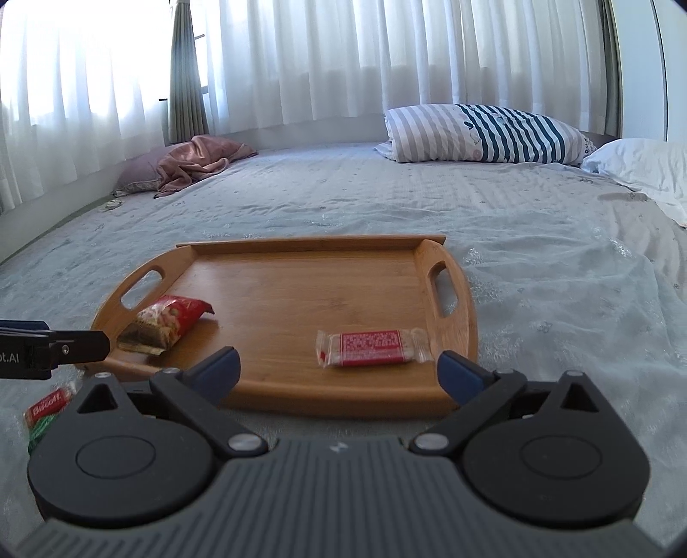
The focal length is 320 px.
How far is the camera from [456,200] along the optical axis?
619 mm

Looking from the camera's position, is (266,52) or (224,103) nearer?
(266,52)

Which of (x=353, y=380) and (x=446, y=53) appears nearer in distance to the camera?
(x=353, y=380)

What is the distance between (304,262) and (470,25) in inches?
60.22

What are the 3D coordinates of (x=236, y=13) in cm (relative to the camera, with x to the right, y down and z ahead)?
(-56.0, -139.2, 121.6)

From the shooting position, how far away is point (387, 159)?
3.497 ft

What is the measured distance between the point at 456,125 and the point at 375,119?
1.802 feet

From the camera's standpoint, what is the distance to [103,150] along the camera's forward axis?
3.223ft

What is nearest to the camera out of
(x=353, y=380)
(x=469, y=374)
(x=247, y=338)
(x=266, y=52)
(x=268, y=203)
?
(x=469, y=374)

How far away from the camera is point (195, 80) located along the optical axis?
1.34m

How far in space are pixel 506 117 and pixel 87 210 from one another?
1729mm

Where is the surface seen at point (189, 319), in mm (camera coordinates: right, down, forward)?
(-138, 42, 266)

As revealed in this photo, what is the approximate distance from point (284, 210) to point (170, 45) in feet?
4.87

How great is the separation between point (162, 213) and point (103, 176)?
2.323ft

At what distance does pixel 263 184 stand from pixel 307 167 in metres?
0.24

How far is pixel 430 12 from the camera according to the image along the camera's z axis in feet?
3.61

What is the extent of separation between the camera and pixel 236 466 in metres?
0.05

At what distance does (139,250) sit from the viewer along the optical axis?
0.49 metres

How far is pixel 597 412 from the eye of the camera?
0.185 feet

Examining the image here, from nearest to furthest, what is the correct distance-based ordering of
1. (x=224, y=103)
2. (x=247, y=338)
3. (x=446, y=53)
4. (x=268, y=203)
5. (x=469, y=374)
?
(x=469, y=374) < (x=247, y=338) < (x=268, y=203) < (x=446, y=53) < (x=224, y=103)

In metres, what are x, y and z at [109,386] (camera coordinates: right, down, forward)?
(-0.064, 0.031, 0.067)

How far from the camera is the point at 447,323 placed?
24.3cm

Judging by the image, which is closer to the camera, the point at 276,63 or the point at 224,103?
the point at 276,63
